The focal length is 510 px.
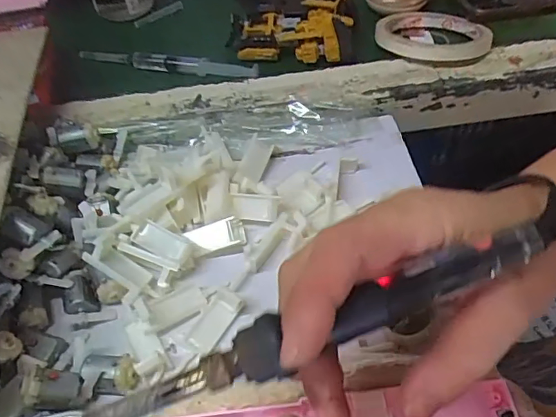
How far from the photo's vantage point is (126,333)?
30.8cm

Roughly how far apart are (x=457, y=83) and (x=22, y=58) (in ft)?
1.110

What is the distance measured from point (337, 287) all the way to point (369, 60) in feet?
1.081

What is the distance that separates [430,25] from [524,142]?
0.469 ft

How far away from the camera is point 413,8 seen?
1.611ft

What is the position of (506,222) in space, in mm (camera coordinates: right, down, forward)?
(86, 5, 190)

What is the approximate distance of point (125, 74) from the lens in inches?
18.66

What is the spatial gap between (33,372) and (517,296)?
0.235 meters

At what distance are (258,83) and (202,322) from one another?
0.713 ft

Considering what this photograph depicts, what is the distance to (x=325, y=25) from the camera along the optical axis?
0.439m

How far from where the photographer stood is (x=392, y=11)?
491 millimetres

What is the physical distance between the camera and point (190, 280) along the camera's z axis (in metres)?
0.327

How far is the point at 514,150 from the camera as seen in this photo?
0.486 metres

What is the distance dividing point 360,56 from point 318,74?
4.5 centimetres

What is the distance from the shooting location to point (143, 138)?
1.331 ft

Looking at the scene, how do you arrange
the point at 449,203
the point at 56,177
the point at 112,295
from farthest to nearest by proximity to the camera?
the point at 56,177 > the point at 112,295 > the point at 449,203

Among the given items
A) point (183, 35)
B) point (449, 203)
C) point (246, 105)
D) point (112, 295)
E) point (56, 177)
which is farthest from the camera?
point (183, 35)

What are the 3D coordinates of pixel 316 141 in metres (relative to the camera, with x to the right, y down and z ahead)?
(0.030, -0.053, 0.398)

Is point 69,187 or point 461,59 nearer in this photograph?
point 69,187

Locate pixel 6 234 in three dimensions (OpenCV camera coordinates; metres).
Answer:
(-0.157, 0.015, 0.293)

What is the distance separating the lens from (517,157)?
49.4 cm

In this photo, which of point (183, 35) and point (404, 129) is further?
point (183, 35)

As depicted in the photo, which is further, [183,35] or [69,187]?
[183,35]
